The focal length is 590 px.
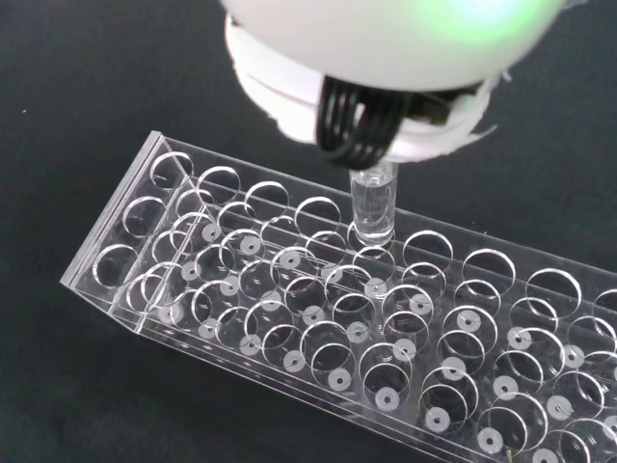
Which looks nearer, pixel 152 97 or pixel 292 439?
pixel 292 439

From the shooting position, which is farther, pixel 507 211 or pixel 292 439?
pixel 507 211

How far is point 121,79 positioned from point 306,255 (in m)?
0.178

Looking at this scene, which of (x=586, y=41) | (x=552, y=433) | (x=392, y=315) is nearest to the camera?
(x=552, y=433)

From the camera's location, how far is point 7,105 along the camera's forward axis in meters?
0.385

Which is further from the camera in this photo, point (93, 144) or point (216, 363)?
point (93, 144)

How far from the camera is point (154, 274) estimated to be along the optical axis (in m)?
0.299

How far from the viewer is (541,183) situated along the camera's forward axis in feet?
1.036

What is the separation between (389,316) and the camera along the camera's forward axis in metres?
0.290

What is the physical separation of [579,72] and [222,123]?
211mm

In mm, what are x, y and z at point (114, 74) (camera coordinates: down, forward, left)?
(-102, 384, 127)

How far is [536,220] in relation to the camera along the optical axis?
30.7 cm

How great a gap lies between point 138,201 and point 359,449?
14.9cm

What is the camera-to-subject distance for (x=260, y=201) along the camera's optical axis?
29.0 cm

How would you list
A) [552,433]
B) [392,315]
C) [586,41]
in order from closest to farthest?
[552,433], [392,315], [586,41]

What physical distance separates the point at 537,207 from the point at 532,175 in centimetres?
2.0

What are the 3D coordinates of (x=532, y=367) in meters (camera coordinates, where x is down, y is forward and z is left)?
(0.062, 0.274, -0.102)

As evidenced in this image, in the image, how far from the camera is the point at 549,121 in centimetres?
33.1

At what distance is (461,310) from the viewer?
0.288 meters

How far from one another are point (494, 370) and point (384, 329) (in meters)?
0.054

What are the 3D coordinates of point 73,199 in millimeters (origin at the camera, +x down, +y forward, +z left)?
(-19, 347, 139)

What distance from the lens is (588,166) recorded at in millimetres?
317

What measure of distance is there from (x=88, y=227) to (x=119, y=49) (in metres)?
0.131
